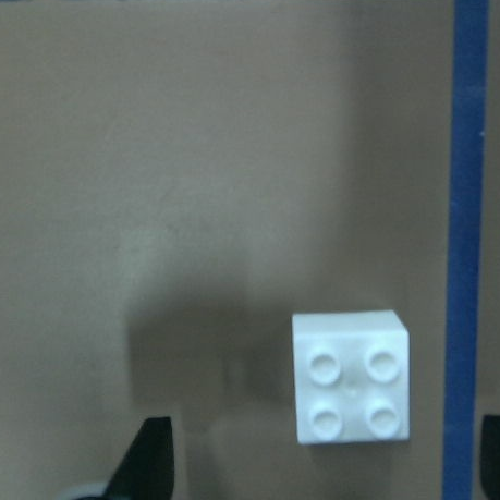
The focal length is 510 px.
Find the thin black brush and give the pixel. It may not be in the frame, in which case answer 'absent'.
absent

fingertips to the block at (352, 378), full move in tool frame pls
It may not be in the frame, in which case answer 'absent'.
Right 0.6 cm, up 1.8 cm, back 0.9 cm.

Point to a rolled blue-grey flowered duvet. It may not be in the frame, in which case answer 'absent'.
absent

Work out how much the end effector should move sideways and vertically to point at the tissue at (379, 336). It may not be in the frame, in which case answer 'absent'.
absent

